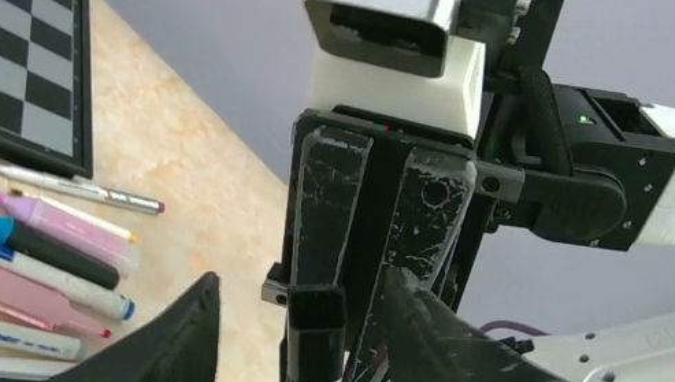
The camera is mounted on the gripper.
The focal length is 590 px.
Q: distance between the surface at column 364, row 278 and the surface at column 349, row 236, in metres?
0.015 m

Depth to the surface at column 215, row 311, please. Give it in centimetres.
13.0 cm

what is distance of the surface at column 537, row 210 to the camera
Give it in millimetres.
269 mm

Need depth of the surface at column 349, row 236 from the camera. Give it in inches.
7.5 in

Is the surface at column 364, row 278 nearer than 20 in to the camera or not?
yes

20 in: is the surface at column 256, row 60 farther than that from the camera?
yes

